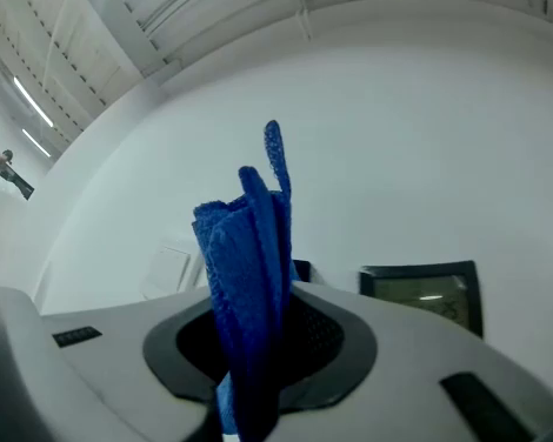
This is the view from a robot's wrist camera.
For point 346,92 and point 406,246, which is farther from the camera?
Point 346,92.
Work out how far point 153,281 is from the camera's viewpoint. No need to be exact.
197 mm.
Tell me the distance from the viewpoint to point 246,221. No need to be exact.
76 mm.
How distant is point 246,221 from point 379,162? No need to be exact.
163 mm.
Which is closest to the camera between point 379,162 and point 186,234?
Point 379,162.
